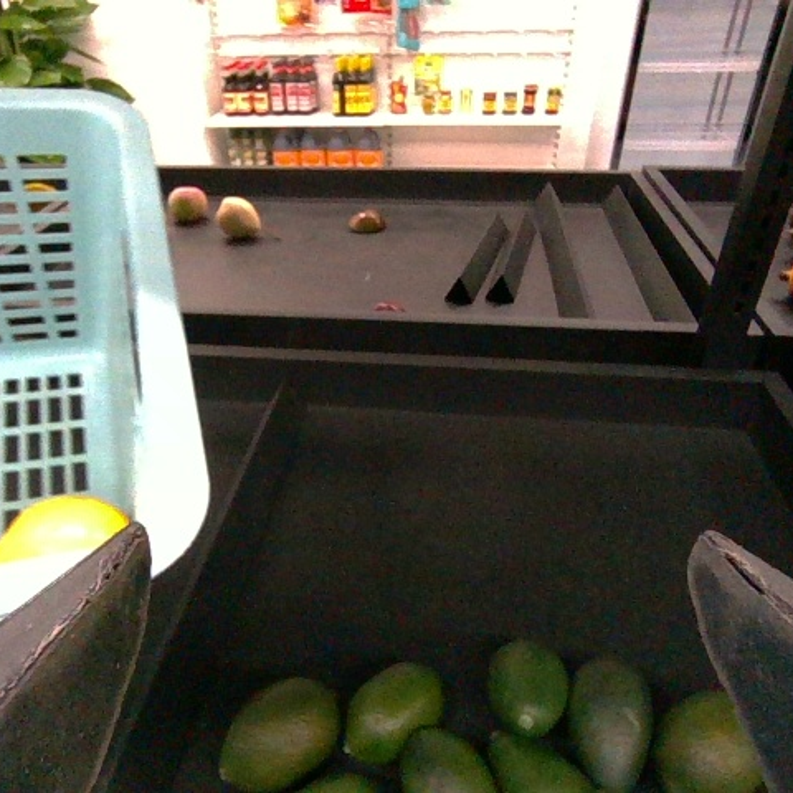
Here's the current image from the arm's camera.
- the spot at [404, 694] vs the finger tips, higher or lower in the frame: Lower.
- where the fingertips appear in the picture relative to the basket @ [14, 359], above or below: Below.
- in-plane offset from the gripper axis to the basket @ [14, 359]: Left 24 centimeters, down 12 centimeters.
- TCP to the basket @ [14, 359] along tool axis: 31 centimeters.
